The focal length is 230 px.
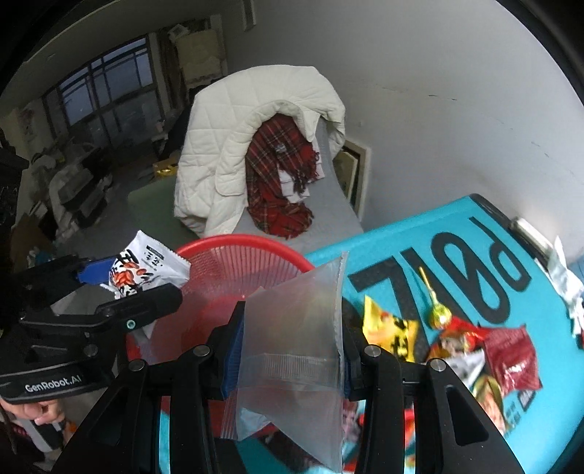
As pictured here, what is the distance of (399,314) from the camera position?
0.217 metres

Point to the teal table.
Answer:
(529, 324)

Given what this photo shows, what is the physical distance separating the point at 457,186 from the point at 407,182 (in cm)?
19.6

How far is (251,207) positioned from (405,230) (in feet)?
1.728

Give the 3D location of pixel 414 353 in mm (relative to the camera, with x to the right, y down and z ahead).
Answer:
(128, 105, 183)

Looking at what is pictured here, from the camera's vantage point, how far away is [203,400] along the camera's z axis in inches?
2.17

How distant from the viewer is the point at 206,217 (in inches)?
26.34

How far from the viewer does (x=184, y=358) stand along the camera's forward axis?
0.070 metres

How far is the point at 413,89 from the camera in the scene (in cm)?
44.4

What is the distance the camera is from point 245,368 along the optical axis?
8.5 centimetres

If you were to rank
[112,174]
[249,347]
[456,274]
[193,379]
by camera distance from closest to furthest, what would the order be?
[193,379] < [249,347] < [456,274] < [112,174]

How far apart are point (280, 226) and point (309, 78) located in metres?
0.514

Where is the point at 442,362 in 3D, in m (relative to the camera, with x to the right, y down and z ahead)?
(0.060, 0.044, 0.063)

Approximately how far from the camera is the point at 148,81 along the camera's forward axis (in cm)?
236.8

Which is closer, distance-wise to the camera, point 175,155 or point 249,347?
point 249,347

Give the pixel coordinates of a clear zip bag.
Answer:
[295, 350]

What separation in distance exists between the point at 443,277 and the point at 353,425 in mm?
209

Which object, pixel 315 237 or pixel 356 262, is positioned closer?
pixel 356 262

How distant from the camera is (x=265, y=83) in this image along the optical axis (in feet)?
1.812
